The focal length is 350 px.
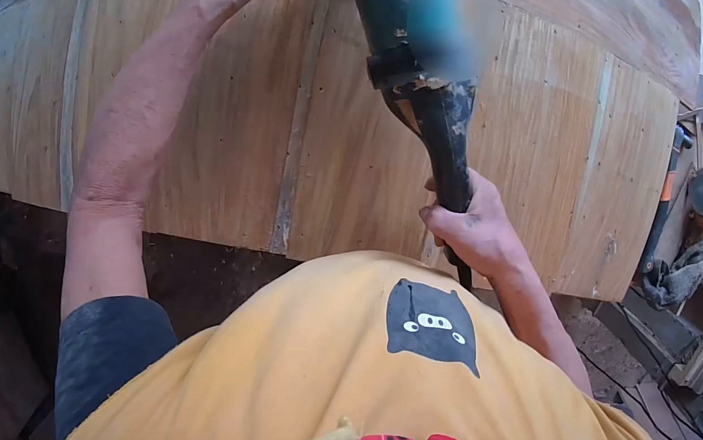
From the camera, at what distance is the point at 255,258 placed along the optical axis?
1.450 m

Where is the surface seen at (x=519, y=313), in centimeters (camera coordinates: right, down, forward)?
(18.0, 9.9, 33.0)

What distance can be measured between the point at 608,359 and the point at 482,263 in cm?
195.9

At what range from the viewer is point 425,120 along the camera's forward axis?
1.015 ft

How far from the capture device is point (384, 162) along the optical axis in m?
0.443

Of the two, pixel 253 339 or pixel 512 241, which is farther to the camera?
pixel 512 241

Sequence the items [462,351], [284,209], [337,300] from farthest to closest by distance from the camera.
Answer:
1. [284,209]
2. [337,300]
3. [462,351]

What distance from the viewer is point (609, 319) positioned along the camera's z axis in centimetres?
99.7

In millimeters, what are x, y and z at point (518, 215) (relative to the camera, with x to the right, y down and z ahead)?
(240, -8, 460)

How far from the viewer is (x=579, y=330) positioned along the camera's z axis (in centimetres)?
139.3

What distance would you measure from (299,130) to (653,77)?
58.9 centimetres

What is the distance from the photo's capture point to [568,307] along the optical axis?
4.706 feet

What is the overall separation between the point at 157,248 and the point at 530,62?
4.949ft

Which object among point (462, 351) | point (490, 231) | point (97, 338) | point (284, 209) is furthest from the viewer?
point (284, 209)

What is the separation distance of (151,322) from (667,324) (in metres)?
1.340

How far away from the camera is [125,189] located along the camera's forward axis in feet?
0.817

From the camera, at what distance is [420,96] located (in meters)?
0.300

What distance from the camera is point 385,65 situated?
308 millimetres

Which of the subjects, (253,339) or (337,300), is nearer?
(253,339)

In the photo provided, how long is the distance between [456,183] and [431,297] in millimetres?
117

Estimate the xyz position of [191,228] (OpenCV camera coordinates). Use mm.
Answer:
(-237, 10, 476)

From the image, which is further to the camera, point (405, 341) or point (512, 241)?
point (512, 241)

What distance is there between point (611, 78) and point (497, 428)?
0.519 meters
